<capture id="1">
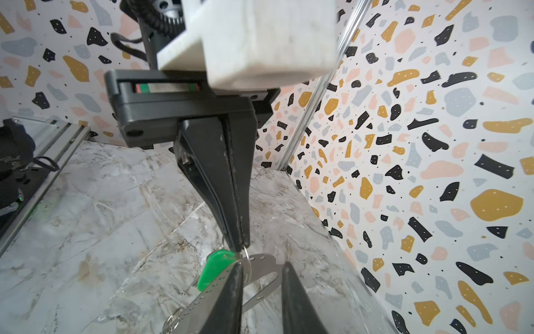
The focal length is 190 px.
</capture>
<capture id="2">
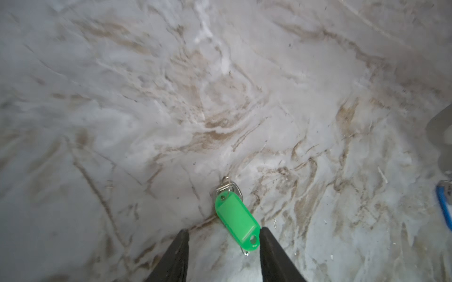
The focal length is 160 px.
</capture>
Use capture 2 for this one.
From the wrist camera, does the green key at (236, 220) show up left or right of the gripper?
right
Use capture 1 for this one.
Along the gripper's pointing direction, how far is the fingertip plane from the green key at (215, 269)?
1 inch
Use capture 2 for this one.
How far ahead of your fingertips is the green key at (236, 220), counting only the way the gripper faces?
1 inch
